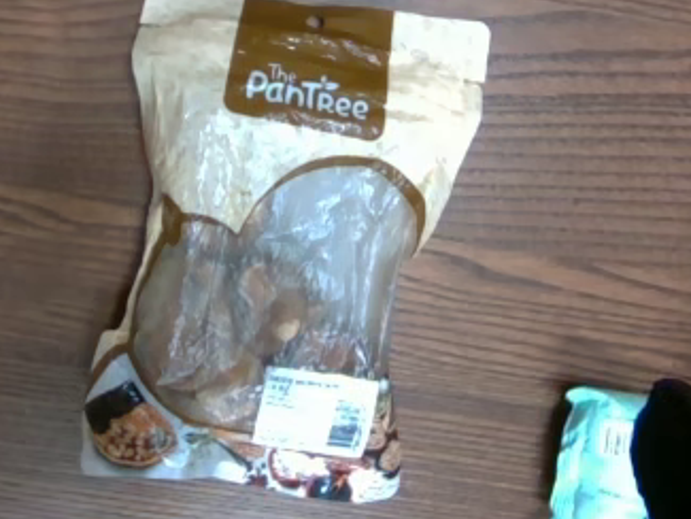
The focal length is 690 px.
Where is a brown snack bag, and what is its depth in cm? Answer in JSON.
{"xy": [313, 101], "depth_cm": 29.7}
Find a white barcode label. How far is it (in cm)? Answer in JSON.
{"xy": [317, 407], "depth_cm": 29.5}
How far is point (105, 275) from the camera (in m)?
0.324
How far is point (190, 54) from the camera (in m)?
0.301
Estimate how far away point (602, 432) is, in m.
0.319
